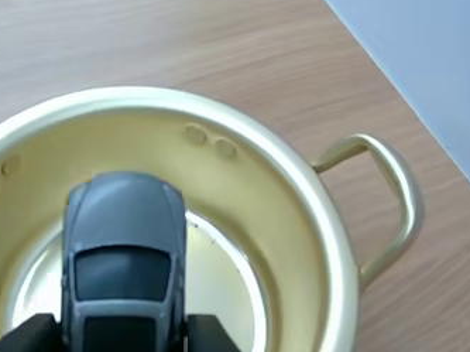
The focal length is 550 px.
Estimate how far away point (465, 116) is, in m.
0.30
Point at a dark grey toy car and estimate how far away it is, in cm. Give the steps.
Location: (123, 253)
Edges: (64, 337), (183, 340)
Span in pixels = √((183 - 64)² + (340 - 337)²) = 119 px
Physical span ≈ 2.3 cm
Distance = focal length · physical span / span in pixels = 550 · 2.3 / 119 = 10.6 cm
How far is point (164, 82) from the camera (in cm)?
32.9
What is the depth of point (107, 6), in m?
0.36
